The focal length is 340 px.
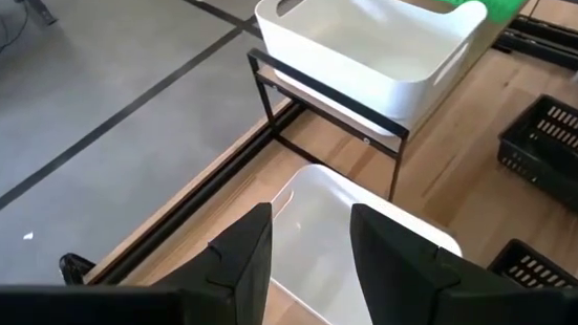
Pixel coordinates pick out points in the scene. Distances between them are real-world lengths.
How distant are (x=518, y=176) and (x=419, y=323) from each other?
0.490m

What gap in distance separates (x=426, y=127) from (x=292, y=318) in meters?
0.341

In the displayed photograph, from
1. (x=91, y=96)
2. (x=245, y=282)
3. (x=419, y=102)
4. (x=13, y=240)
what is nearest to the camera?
(x=245, y=282)

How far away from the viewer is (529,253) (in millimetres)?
358

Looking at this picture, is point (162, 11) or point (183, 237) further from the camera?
point (162, 11)

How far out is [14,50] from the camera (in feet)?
7.866

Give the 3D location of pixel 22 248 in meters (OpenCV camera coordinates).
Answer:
(-1.188, 0.386, 1.491)

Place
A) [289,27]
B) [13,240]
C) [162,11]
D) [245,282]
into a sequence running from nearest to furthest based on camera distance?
[245,282] → [289,27] → [13,240] → [162,11]

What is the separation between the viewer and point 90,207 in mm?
1580

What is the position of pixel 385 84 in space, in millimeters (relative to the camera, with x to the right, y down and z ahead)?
(81, -66, 285)

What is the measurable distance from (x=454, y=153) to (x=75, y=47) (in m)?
2.661

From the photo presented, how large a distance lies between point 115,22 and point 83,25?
260 millimetres

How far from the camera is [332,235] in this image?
0.441 meters

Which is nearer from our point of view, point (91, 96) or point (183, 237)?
point (183, 237)

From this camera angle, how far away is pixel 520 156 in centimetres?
43.7

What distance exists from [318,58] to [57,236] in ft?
5.444

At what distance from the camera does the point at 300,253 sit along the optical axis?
432 millimetres

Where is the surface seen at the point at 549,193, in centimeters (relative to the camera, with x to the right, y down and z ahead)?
(33.9, 4.0, 44.0)

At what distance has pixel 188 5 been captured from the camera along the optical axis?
251.0cm

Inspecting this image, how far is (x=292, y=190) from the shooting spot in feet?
1.369

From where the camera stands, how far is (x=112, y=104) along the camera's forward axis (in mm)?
1973

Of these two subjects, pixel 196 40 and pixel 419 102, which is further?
pixel 196 40

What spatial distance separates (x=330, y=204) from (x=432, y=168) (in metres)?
0.159
